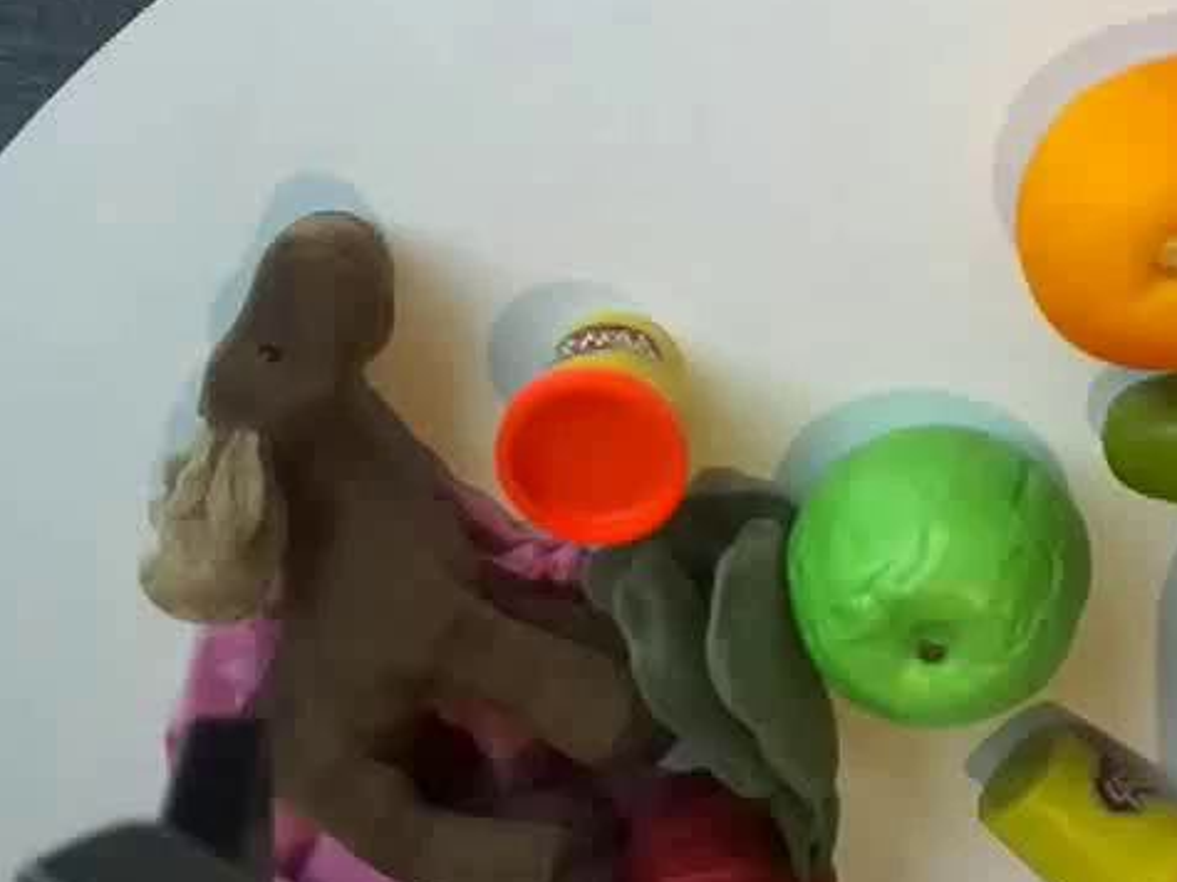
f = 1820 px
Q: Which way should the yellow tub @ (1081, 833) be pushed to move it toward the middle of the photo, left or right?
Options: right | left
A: left
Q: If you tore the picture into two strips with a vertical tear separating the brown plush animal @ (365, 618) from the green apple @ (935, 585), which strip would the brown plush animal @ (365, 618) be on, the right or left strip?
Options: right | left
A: left
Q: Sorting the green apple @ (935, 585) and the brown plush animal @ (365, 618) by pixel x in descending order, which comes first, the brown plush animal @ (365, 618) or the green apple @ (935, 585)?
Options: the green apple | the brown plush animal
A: the green apple
